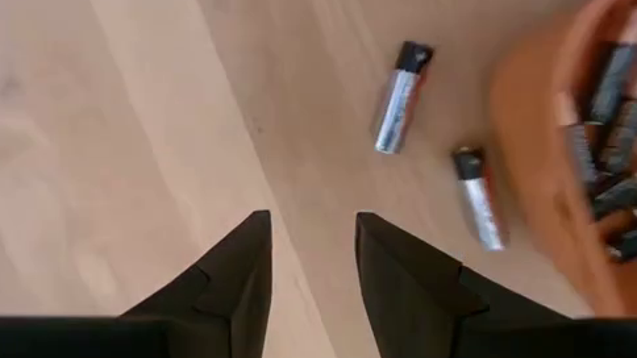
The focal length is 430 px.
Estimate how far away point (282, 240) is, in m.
0.219
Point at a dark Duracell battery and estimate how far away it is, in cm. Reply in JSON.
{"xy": [623, 57], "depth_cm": 18.1}
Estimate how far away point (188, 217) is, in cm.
22.0
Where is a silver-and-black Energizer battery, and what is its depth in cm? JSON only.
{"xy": [415, 54], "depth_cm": 19.0}
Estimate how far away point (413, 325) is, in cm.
7.2
